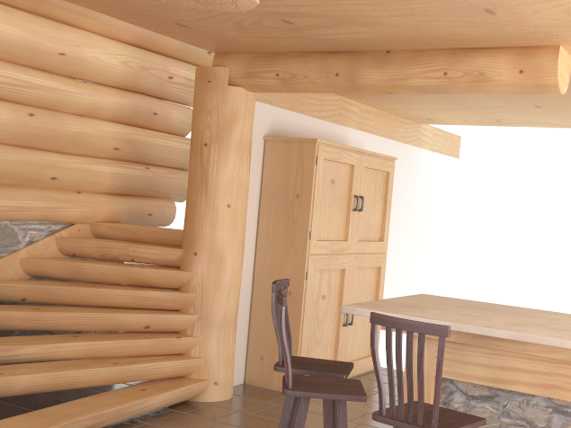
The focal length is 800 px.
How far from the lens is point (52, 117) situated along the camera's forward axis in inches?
279

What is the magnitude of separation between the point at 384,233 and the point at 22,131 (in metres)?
4.00

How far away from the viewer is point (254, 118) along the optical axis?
7550 millimetres

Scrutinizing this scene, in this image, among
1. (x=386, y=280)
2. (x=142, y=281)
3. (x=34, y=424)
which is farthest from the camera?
(x=386, y=280)

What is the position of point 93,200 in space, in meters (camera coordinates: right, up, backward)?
(-1.78, 0.12, -7.52)

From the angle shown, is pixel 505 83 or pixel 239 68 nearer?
pixel 505 83

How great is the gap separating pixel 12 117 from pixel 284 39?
2364 mm

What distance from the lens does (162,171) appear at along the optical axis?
8330 millimetres

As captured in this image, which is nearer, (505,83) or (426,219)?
(505,83)

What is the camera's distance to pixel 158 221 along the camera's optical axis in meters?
8.36

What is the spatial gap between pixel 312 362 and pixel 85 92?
3.84 metres

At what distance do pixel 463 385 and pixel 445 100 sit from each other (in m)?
5.01

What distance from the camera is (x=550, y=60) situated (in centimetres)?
549

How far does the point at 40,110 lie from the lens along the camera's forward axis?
7.00m

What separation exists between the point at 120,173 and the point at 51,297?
156 centimetres

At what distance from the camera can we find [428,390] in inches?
163

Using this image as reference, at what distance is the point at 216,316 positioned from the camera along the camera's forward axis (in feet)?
23.0

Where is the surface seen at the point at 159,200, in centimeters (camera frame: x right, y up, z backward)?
(-131, 13, -837)

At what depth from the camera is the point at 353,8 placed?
503 centimetres

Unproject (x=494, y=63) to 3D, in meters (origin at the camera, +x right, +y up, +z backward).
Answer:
(1.50, 1.09, -5.71)

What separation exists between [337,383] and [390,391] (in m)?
0.68

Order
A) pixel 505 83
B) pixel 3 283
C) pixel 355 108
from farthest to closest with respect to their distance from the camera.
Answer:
1. pixel 355 108
2. pixel 3 283
3. pixel 505 83

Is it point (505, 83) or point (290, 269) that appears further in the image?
point (290, 269)
